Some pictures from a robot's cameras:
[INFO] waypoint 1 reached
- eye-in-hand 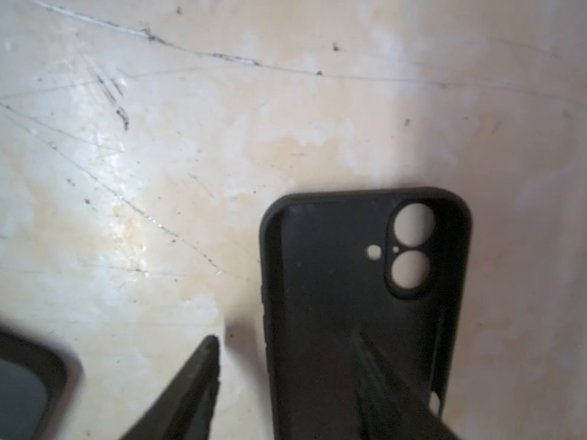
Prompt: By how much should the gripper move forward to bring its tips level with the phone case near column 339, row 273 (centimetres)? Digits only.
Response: 1.6

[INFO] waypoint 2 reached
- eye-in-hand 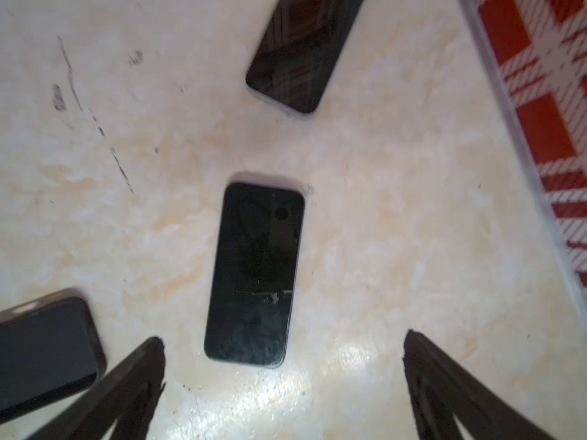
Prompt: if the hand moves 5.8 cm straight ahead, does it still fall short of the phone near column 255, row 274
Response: yep

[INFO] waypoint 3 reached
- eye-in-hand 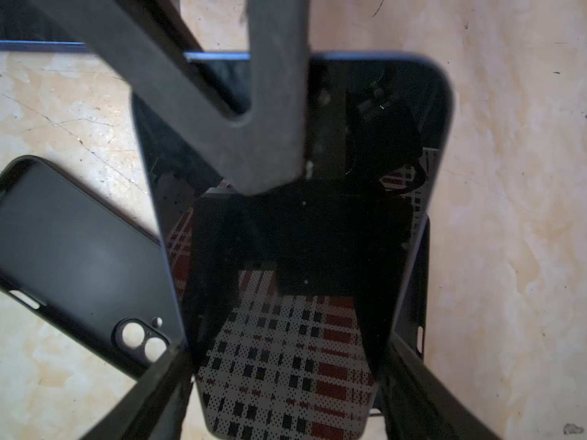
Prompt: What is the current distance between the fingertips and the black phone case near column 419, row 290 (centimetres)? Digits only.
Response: 14.8

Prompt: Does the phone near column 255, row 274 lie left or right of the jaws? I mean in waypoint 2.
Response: left

